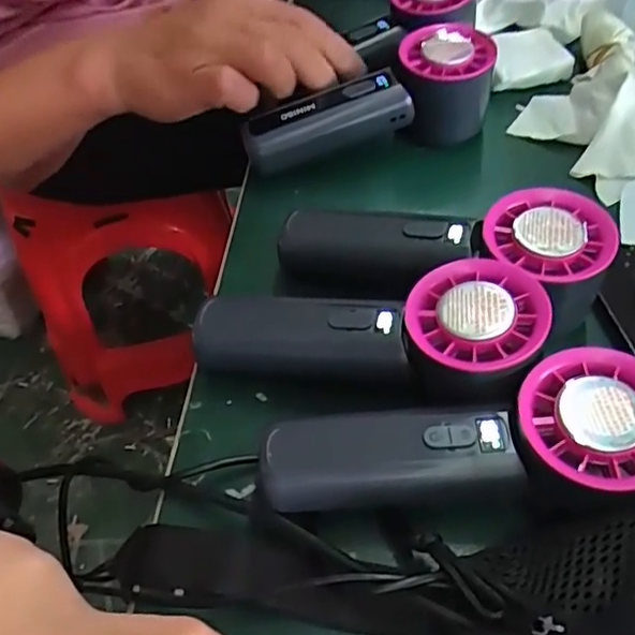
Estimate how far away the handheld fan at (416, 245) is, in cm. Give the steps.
Opposite edges: (292, 213), (600, 288)
Actual span ≈ 15.7 cm
Span in pixels = √((600 − 292)² + (288 − 213)²) = 317 px
Focal length ≈ 620 px
Distance = focal length × actual span / span in pixels = 620 × 15.7 / 317 = 30.7 cm
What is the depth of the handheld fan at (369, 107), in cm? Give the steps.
Opposite edges: (242, 126), (491, 85)
Actual span ≈ 15.7 cm
Span in pixels = √((491 − 242)² + (126 − 85)²) = 252 px
Distance = focal length × actual span / span in pixels = 620 × 15.7 / 252 = 38.6 cm
